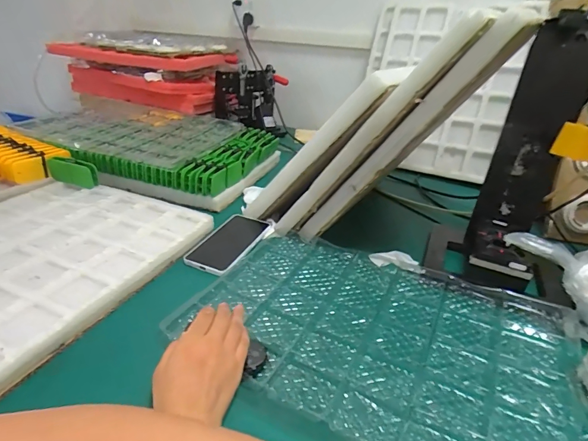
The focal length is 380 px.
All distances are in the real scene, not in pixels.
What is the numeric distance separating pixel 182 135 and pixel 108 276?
477mm

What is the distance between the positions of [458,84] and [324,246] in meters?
0.308

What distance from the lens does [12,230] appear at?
570 mm

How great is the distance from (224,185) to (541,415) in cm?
59.5

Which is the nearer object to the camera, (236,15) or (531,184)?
(531,184)

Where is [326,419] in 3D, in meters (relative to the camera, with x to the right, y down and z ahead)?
(0.031, 0.196, 0.372)

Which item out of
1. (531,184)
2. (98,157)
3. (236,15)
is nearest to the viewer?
(531,184)

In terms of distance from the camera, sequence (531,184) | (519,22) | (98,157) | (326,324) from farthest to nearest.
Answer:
(98,157) > (531,184) > (326,324) > (519,22)

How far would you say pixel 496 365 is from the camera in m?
0.442

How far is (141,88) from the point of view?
1.030m

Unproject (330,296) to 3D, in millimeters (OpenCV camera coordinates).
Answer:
(51, 108, 538)

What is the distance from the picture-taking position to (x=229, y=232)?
65.5 cm

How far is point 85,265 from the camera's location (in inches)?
20.05

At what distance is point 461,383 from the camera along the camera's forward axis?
426 millimetres

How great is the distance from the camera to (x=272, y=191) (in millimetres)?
654

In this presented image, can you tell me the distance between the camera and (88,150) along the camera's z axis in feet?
2.509

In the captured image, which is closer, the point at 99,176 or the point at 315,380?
the point at 315,380

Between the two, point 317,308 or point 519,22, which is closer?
point 519,22

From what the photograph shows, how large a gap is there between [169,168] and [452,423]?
0.589 meters

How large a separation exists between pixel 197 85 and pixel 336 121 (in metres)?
0.717

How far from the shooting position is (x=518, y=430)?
1.238 ft

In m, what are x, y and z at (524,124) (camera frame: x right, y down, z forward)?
(0.348, -0.146, 0.587)

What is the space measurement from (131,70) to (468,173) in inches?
37.65
